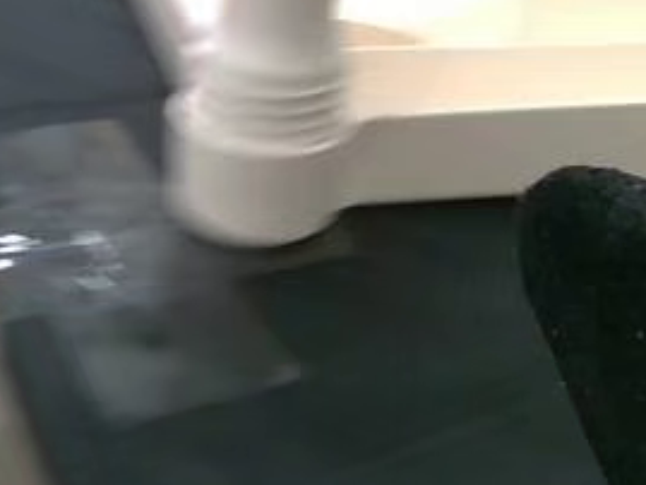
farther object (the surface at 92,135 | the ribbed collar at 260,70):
surface at 92,135
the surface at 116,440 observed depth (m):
0.238
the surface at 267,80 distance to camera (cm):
29.6
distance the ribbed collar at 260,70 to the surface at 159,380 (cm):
9.8
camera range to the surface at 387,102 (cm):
33.1
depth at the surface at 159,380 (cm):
25.6
